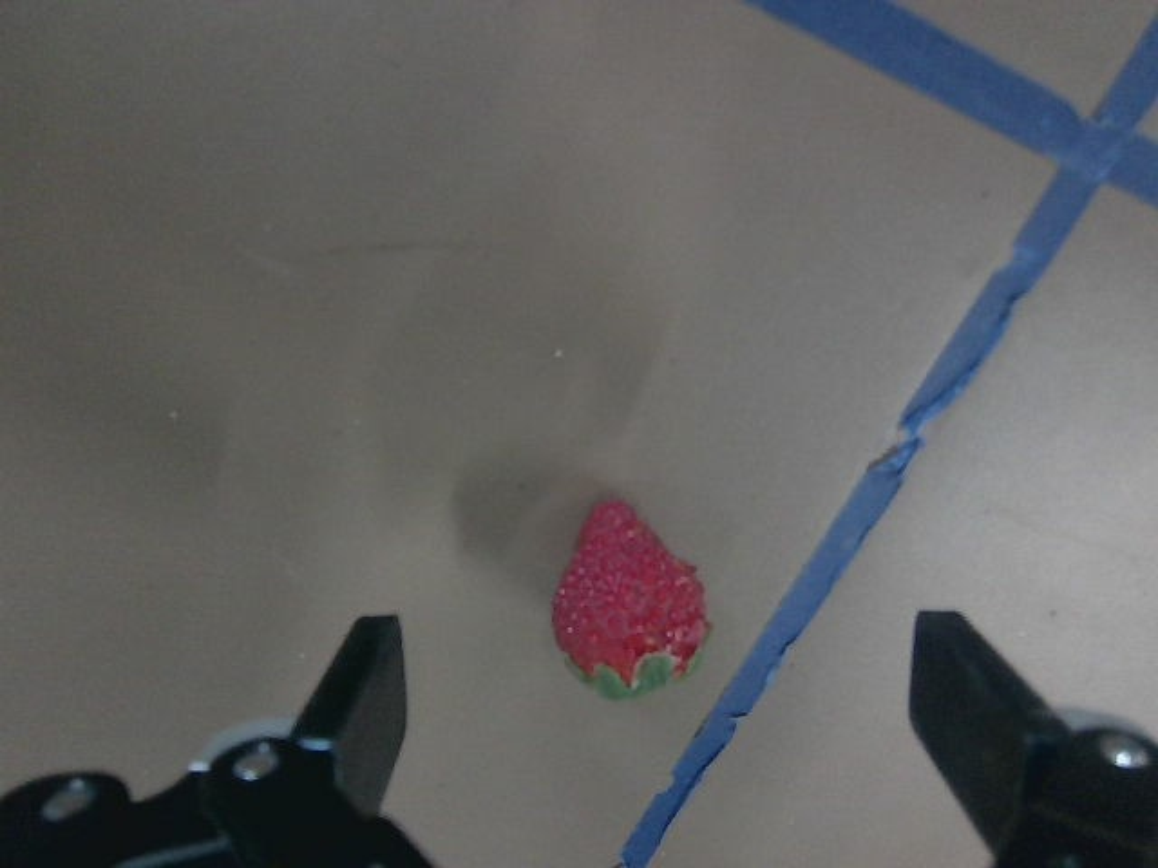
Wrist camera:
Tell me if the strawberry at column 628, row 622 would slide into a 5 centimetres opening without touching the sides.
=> yes
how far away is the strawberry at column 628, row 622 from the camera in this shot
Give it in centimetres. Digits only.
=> 16.0
